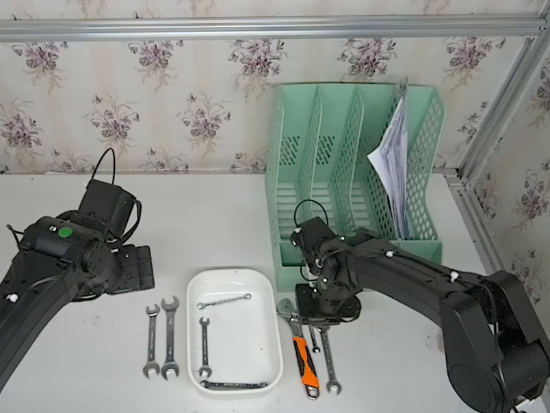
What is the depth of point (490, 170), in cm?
120.5
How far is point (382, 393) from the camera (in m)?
0.889
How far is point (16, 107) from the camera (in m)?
1.126
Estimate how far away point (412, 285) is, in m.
0.590
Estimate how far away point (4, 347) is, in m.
0.462
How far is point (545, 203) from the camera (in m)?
1.017
